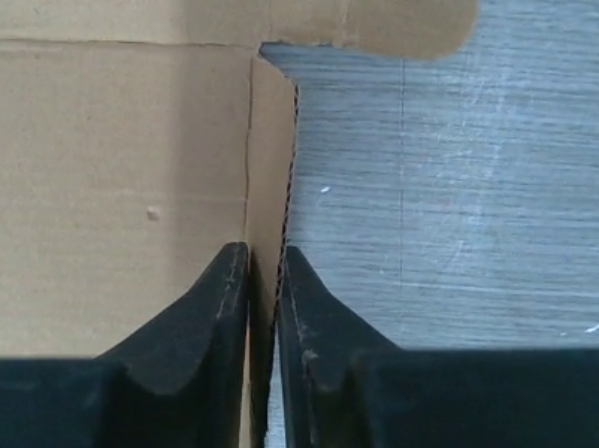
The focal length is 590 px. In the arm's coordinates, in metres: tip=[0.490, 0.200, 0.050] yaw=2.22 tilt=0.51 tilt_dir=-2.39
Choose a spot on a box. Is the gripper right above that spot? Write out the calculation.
Box: pixel (42, 115)
Spot straight below the gripper: (260, 231)
Gap right in the picture ~ -0.062 m
Gap up in the picture ~ 0.029 m
Picture right, in the arm's axes = (cos(yaw), sin(yaw)) = (cos(2.22), sin(2.22)) = (-0.605, 0.797)
Picture up, in the arm's axes = (-sin(yaw), cos(yaw)) = (-0.797, -0.605)
Move = gap right * picture right + gap up * picture up = -0.062 * (-0.605, 0.797) + 0.029 * (-0.797, -0.605) = (0.014, -0.067) m
Goal = tip + move = (0.490, 0.200) + (0.014, -0.067) = (0.504, 0.133) m
Length of the move = sqrt(0.014**2 + (-0.067)**2) = 0.068 m
Lined up (within 0.02 m)? 0.068 >= 0.02, so no
